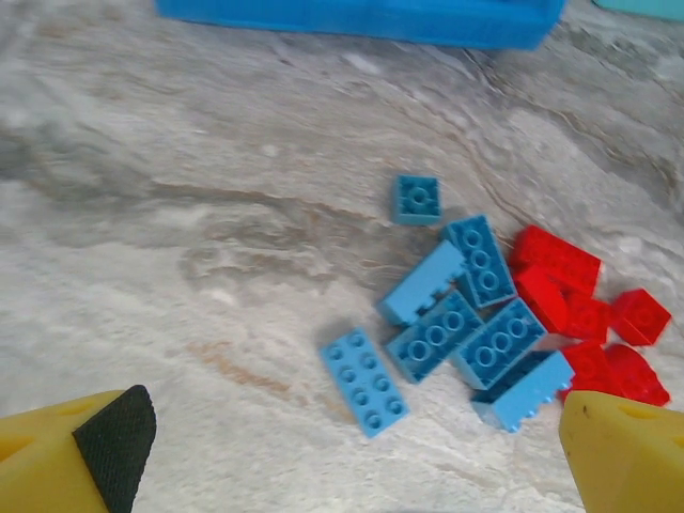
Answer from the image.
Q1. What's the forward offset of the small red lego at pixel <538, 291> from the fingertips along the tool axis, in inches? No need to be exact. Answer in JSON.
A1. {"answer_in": 7}

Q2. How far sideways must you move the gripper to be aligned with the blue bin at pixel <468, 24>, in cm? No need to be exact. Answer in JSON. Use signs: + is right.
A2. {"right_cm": 9}

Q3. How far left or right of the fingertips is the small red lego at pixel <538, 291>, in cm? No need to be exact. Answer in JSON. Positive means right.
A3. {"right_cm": 13}

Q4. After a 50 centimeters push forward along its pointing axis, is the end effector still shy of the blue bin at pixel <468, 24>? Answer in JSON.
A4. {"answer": false}

